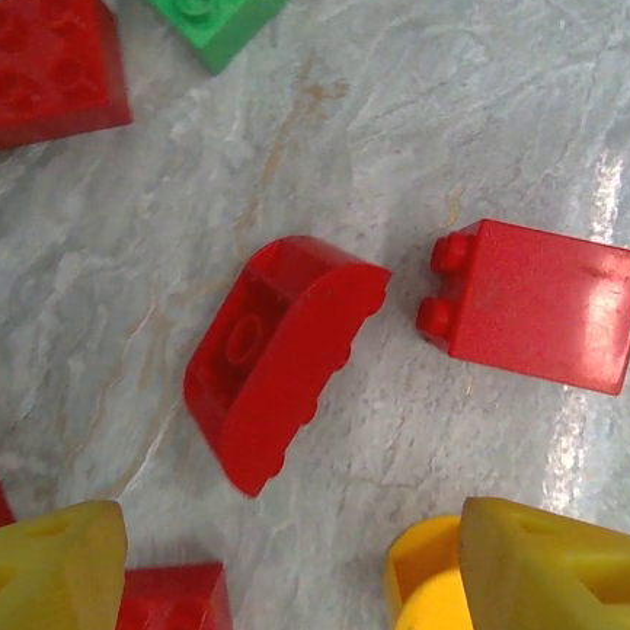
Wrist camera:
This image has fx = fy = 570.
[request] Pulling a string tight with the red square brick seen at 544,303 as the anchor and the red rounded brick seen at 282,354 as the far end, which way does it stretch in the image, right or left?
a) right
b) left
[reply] b)
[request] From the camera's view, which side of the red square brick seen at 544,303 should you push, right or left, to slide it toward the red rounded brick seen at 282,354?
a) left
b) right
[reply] b)
